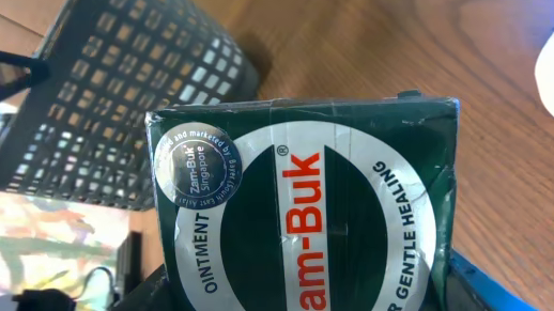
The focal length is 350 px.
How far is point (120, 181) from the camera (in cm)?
56.6
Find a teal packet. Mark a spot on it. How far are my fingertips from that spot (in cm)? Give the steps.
Where the fingertips would meet: pixel (295, 274), depth ≈ 9.5 cm
Teal packet: pixel (305, 186), depth ≈ 6.8 cm
Forward = object depth - fingertip depth = 6.8 - 9.5 = -2.7 cm
Right of the fingertips ≈ 0.2 cm
Down from the fingertips ≈ -2.7 cm
Distance = √(forward² + right² + down²) = √((-2.7)² + 0.2² + (-2.7)²) = 3.8 cm
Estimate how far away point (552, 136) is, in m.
0.23
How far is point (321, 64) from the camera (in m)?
0.47
